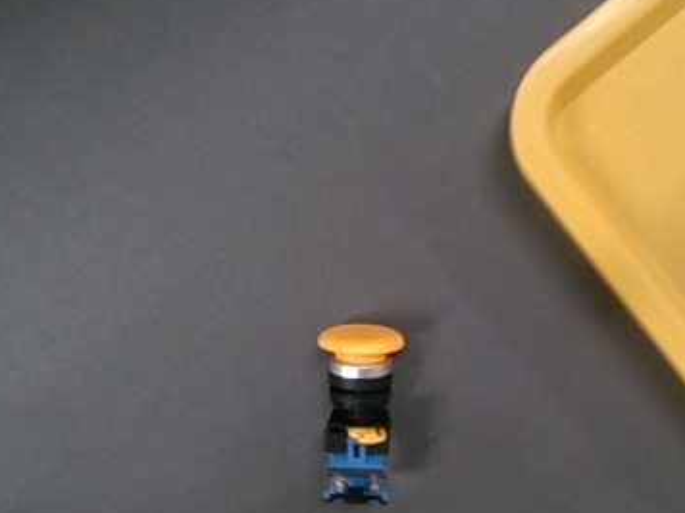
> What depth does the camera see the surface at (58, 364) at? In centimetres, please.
~37.5 cm.
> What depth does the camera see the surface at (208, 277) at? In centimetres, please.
~36.3 cm.
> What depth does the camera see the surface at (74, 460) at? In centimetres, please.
~38.1 cm.
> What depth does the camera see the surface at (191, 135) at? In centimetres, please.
~35.5 cm.
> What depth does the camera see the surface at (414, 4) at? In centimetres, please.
~33.8 cm.
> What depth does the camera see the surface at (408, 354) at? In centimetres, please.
~35.8 cm.
